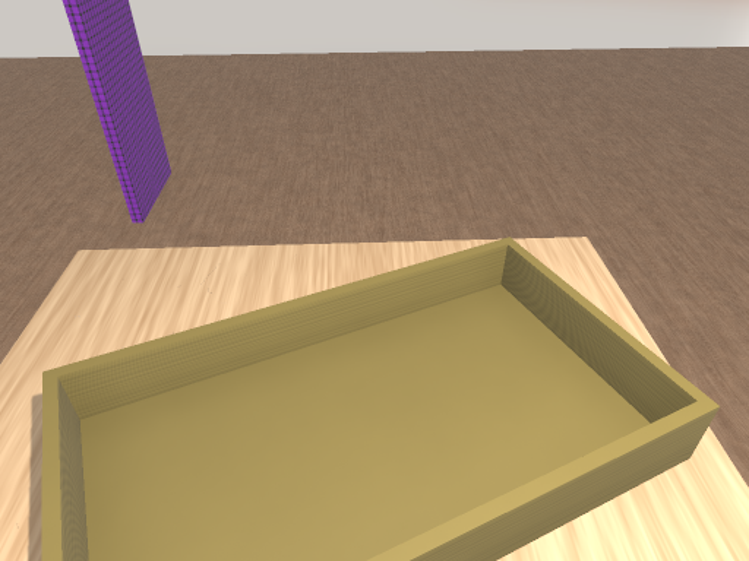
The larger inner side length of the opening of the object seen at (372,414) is 357 millimeters.
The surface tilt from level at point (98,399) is 90°.
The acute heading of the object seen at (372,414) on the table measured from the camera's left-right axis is 25°.
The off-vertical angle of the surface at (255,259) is 90°.
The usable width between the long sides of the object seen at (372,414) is 194 millimeters.
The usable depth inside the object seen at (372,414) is 44 millimeters.
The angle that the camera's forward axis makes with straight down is 53°.
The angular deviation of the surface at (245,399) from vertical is 90°.
